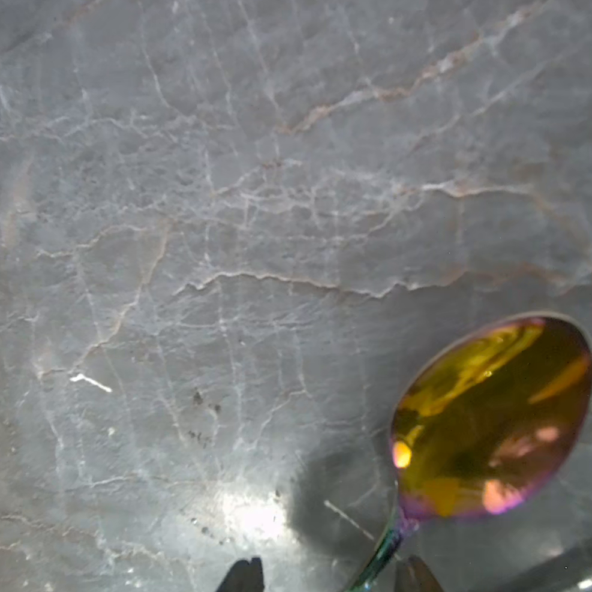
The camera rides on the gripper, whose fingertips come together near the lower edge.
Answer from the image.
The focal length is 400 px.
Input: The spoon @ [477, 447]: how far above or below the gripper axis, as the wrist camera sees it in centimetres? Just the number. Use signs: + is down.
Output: -3.1
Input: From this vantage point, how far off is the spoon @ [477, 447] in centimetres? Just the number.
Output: 8.8
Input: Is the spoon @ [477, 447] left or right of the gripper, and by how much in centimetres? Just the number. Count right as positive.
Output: +3.2
